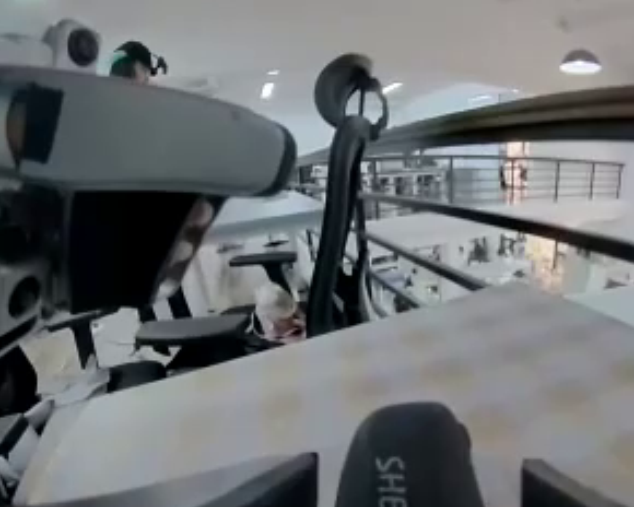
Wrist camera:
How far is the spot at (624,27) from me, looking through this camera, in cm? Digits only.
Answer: 330.2
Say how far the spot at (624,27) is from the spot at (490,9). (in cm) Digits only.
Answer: 227.5
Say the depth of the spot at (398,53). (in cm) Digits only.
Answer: 416.5
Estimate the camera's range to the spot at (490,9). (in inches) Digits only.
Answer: 156.1
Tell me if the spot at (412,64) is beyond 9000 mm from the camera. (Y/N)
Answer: N
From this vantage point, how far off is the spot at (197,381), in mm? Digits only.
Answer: 327
